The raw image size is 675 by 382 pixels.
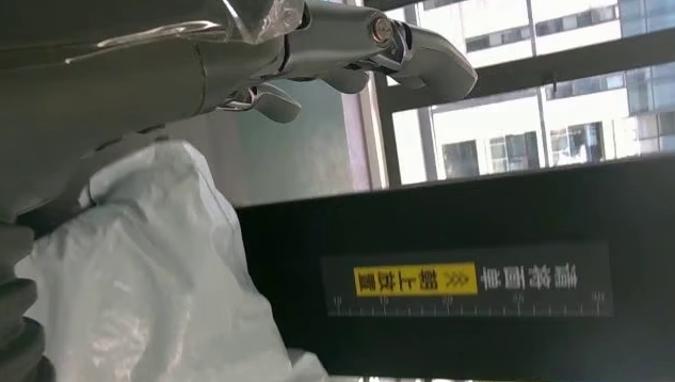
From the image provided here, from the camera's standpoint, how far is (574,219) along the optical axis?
11.51 inches

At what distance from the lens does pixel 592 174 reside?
11.22 inches

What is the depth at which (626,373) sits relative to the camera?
0.288 metres

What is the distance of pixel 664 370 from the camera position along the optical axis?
0.915 feet

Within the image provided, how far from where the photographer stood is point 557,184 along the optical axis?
0.971 ft

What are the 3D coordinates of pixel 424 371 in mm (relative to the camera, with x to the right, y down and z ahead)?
(67, 138, 343)

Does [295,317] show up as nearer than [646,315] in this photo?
No

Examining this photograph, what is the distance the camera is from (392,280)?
34.8 cm

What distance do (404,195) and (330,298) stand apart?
105 mm

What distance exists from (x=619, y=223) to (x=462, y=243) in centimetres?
10.0

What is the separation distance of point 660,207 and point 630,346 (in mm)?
92

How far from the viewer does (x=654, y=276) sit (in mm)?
276

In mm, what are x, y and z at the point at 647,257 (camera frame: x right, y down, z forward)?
(194, 42, 277)

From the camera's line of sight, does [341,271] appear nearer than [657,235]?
No

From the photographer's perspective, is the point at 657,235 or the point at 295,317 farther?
the point at 295,317

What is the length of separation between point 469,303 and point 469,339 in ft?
0.090

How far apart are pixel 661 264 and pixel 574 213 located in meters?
0.059

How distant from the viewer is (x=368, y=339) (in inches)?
14.19

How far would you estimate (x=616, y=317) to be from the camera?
287 mm

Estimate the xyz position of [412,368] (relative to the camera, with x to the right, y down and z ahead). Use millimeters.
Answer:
(58, 137, 347)

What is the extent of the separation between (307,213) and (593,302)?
8.54 inches
